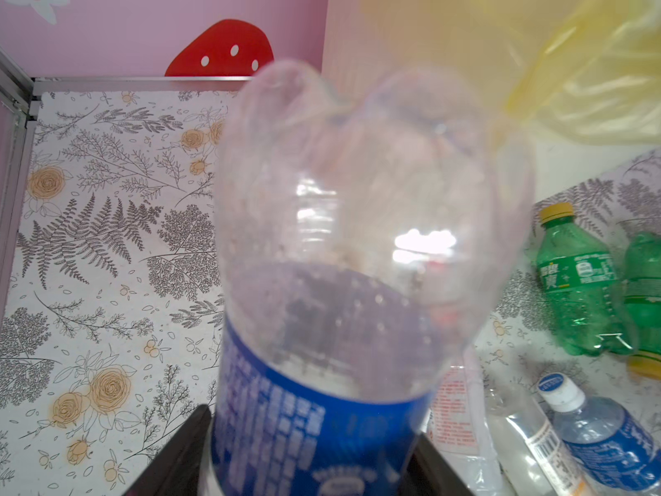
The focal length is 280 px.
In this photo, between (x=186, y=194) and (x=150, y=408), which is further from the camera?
(x=186, y=194)

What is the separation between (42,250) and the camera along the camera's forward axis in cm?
27.8

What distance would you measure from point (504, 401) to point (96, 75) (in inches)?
24.30

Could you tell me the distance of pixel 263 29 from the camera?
36.1 centimetres

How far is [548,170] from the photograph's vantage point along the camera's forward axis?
16.7 centimetres

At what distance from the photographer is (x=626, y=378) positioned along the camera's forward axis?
1.184ft

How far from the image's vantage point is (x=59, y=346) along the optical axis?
0.255 metres

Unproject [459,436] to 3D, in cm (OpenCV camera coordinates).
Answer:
(11.0, 15.4, 24.8)

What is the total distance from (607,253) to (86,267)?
1.863 ft

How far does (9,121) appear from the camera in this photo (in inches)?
12.62

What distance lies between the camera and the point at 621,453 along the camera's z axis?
0.879 feet

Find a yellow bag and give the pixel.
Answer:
[601, 77]

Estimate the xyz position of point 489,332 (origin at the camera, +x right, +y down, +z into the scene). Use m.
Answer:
(0.184, 0.094, 0.345)

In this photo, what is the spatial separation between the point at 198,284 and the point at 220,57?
11.61 inches

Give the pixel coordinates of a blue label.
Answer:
(312, 430)

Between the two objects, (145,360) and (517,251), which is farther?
(517,251)

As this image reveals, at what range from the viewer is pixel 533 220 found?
404 millimetres

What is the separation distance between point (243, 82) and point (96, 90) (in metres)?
0.194

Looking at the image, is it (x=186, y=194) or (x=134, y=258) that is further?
(x=186, y=194)
